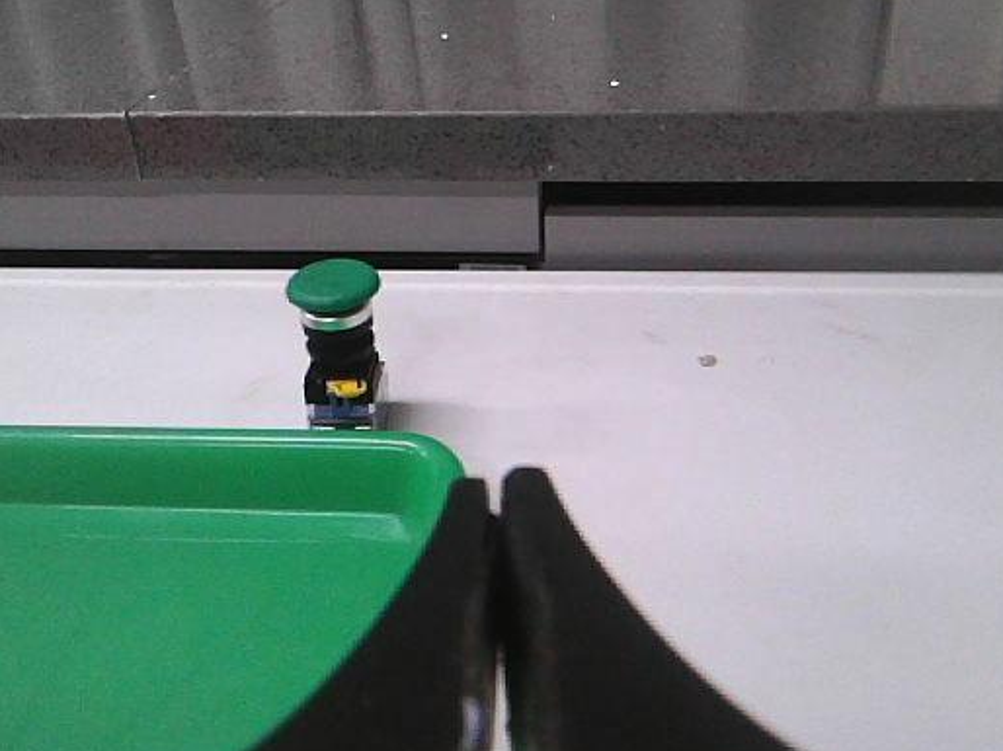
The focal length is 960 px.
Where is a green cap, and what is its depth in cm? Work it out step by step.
Pixel: (336, 285)
Edge pixels: (287, 285), (379, 285)
Span in the image = 379 − 287 = 92 px
Real span ≈ 3.7 cm
Depth = focal length × real span / span in the image = 960 × 3.7 / 92 = 38.6 cm
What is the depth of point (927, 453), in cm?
40.1
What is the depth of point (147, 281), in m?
0.565
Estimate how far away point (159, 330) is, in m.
0.517
